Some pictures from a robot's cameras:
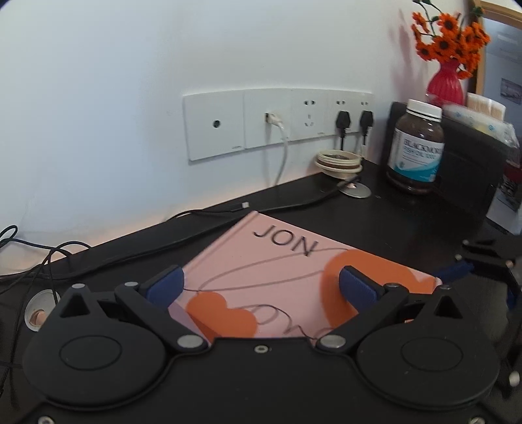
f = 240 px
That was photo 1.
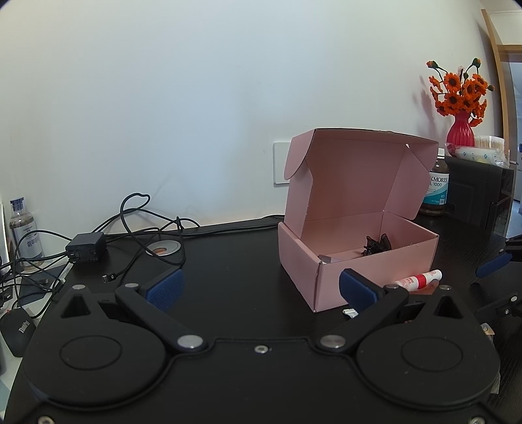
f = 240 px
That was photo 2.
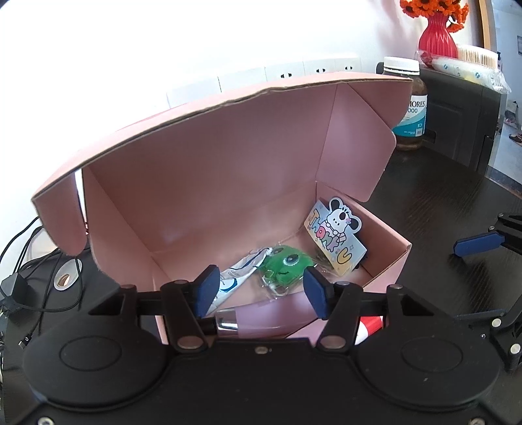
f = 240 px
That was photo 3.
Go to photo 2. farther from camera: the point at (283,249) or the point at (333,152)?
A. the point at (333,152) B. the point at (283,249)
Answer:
B
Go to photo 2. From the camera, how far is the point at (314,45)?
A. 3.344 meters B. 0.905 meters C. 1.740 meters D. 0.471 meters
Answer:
D
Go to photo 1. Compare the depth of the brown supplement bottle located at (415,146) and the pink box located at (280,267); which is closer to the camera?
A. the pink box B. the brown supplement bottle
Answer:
A
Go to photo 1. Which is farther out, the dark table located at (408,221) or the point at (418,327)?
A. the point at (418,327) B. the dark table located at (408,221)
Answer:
B
